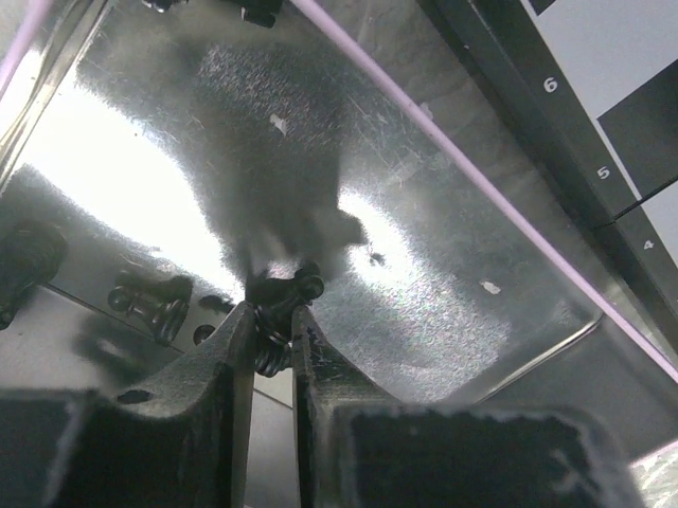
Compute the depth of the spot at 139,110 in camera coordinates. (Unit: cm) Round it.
Estimated at 11 centimetres.
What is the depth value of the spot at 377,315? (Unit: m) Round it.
Looks like 0.17 metres.
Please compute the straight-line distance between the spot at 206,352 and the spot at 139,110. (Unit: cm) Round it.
It comes to 6 centimetres.
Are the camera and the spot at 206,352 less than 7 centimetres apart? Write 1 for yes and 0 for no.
0
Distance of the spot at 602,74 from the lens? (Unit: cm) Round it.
I'd estimate 11 centimetres.
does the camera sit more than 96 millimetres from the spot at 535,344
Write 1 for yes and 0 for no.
1
